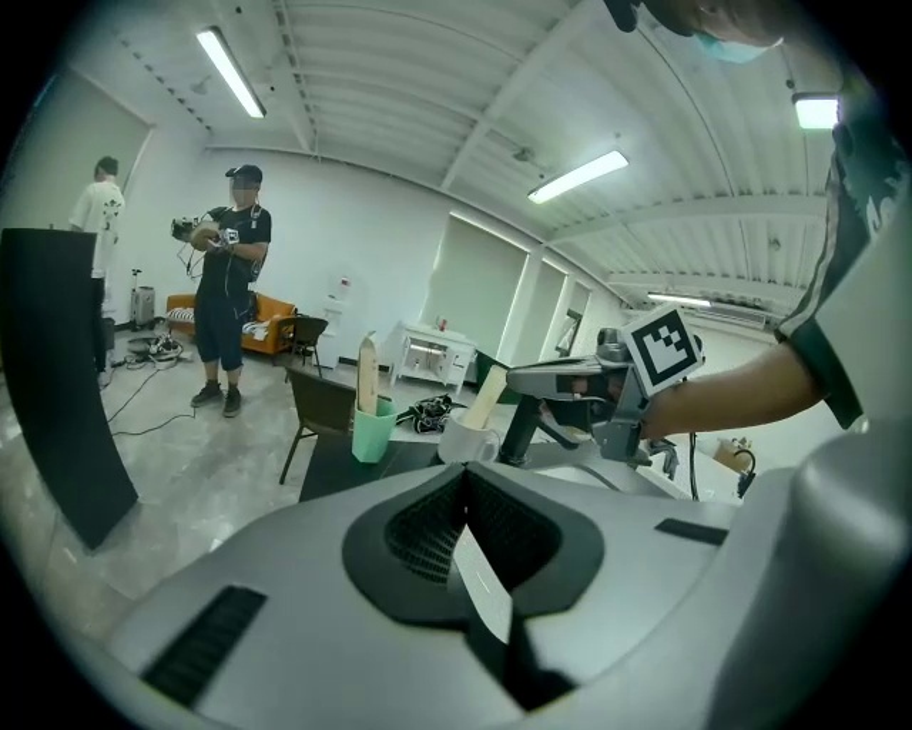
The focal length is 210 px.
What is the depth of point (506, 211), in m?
2.869
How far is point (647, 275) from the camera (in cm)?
306.5
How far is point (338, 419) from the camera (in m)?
0.859
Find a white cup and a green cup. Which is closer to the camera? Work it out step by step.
White cup: pixel (460, 445), depth ≈ 36.3 cm
Green cup: pixel (372, 434), depth ≈ 31.0 cm
Compare the depths: 31.0 < 36.3
Answer: green cup
